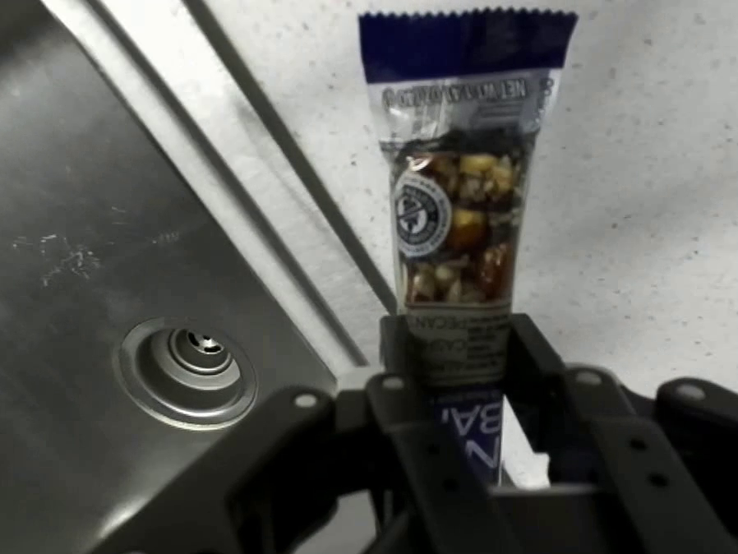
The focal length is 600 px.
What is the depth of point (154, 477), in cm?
54.2
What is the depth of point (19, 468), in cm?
51.3
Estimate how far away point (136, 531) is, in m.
0.09
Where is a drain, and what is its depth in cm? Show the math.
Location: (186, 372)
Endpoints: (116, 358), (254, 394)
Size in pixels = sqrt((254 - 116)^2 + (394 - 358)^2) = 143 px
Physical size ≈ 11.5 cm
Distance from the camera = focal length * physical size / size in pixels = 600 * 11.5 / 143 = 48.3 cm
